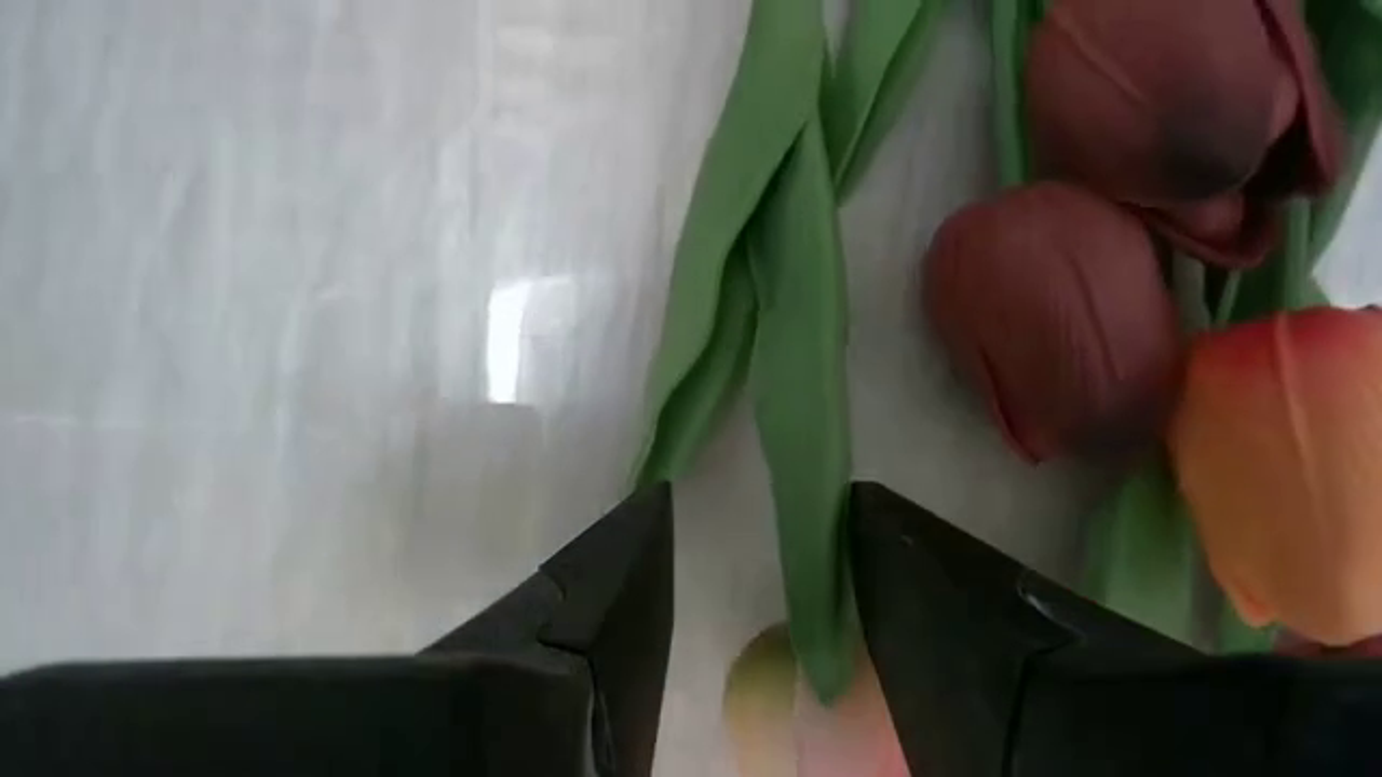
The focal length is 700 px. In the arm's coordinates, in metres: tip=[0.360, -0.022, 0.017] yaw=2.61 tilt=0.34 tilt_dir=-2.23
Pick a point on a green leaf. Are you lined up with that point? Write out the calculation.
Green leaf: at (797, 411)
Where the gripper would land: (750, 498)
Gap right in the picture ≈ 0.008 m
Gap up in the picture ≈ 0.016 m
Picture right, in the arm's axes = (cos(yaw), sin(yaw)) = (cos(2.61), sin(2.61)) = (-0.862, 0.507)
Picture up, in the arm's axes = (-sin(yaw), cos(yaw)) = (-0.507, -0.862)
Move = gap right × picture right + gap up × picture up = 0.008 × (-0.862, 0.507) + 0.016 × (-0.507, -0.862) = (-0.015, -0.010) m
Target = tip + move = (0.360, -0.022) + (-0.015, -0.010) = (0.345, -0.032) m
Distance to move = √((-0.015)² + (-0.010)²) = 0.018 m
Lined up (within 0.02 m)? 0.018 < 0.02, so yes
